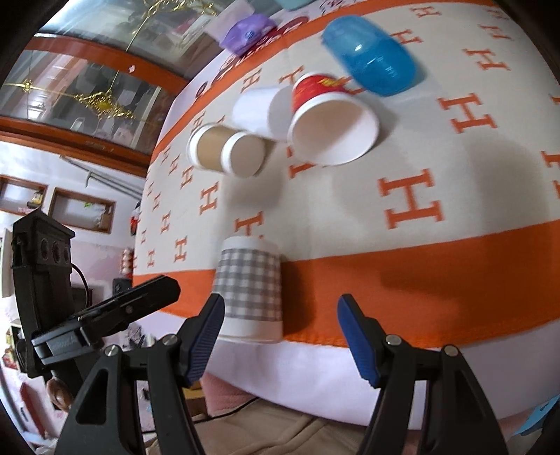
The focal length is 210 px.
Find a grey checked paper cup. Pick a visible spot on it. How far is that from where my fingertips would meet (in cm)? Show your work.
Where the fingertips would meet: at (282, 299), depth: about 12.9 cm
Grey checked paper cup: at (247, 281), depth: about 16.1 cm
Forward = object depth - fingertip depth = 16.1 - 12.9 = 3.2 cm
Right of the fingertips: about -2.6 cm
Down from the fingertips: about -0.5 cm
Distance = sqrt(forward^2 + right^2 + down^2) = sqrt(3.2^2 + (-2.6)^2 + (-0.5)^2) = 4.2 cm
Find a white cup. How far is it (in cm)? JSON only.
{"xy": [261, 111], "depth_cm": 18.4}
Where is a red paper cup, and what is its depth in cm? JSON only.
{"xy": [333, 128], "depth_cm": 15.7}
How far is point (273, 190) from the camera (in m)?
0.228
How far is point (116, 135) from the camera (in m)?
0.879
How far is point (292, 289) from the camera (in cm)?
19.4
